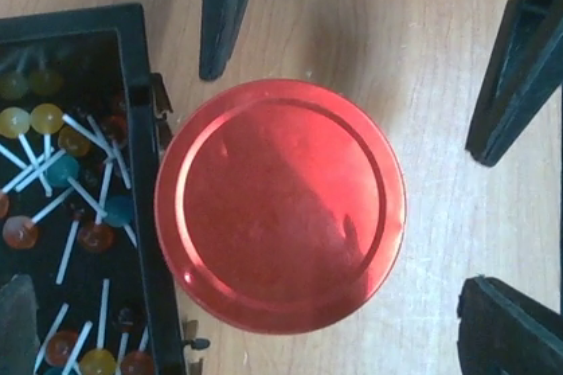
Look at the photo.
Looking at the picture, what's the actual width of the red lid at (281, 192), in millimeters? A rough figure will do.
Answer:
61 millimetres
Checking: how far is the red lid at (281, 192) from my camera right now, in millimeters? A rough figure will do.
Answer:
129 millimetres
